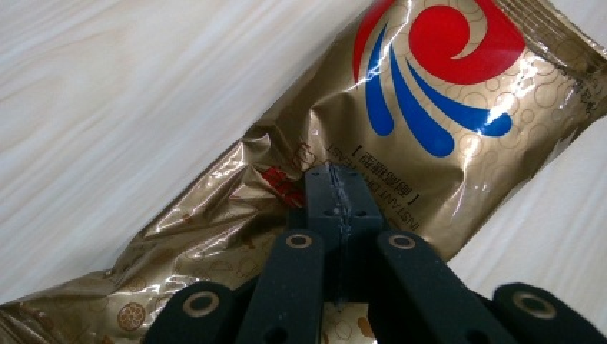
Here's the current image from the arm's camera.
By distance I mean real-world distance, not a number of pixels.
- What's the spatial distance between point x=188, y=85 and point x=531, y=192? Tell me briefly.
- About 15.2 centimetres, straight-line.
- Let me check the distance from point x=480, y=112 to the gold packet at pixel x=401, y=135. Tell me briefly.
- Looks like 2.2 centimetres.
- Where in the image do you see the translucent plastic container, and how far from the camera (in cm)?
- This image doesn't seem to have a translucent plastic container in it.
